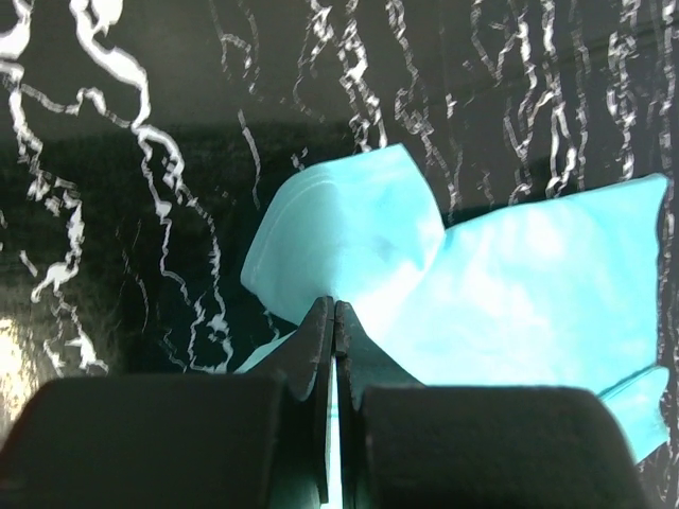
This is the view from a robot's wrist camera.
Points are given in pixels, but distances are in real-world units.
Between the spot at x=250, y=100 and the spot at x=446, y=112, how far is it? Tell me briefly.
Close to 14.8 cm.
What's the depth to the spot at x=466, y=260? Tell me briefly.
Depth: 31.7 cm.
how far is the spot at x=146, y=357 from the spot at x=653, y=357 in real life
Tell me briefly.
About 56.8 cm.
